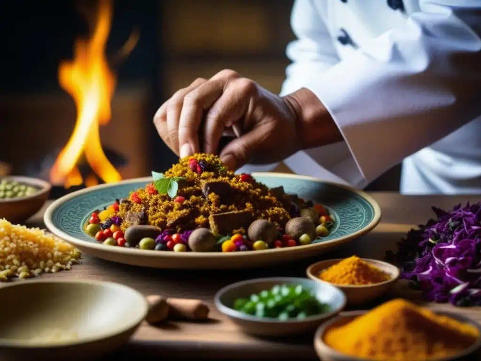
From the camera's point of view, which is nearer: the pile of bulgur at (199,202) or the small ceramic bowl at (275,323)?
The small ceramic bowl
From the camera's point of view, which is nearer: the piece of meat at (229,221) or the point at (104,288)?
The point at (104,288)
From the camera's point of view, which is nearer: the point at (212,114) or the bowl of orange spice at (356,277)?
The bowl of orange spice at (356,277)
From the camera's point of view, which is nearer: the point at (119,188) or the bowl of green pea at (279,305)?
The bowl of green pea at (279,305)
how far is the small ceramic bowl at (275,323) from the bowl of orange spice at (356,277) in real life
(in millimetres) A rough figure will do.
117 mm
